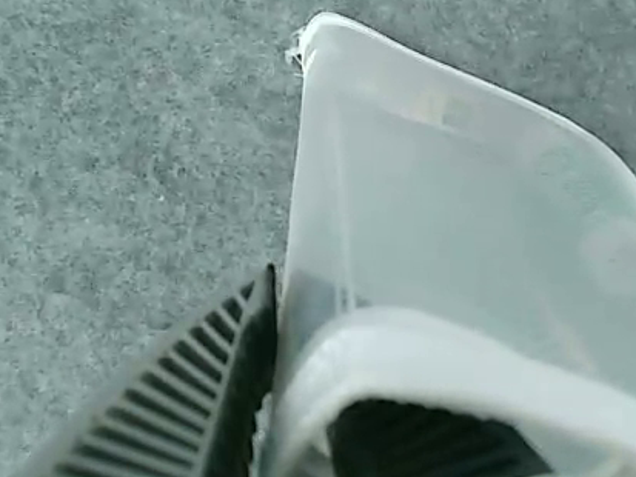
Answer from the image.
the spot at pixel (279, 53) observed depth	0.28 metres.
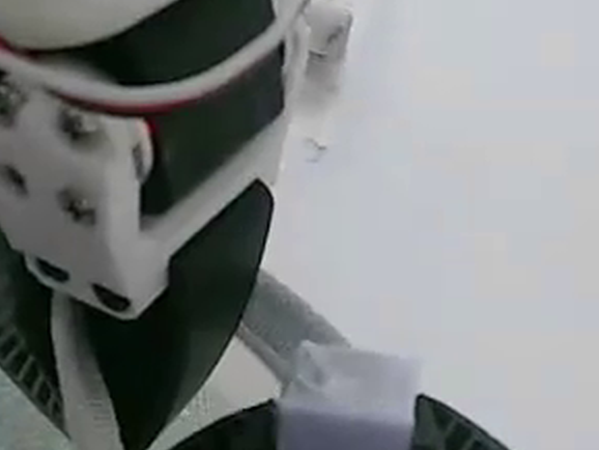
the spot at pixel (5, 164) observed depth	0.10 metres.
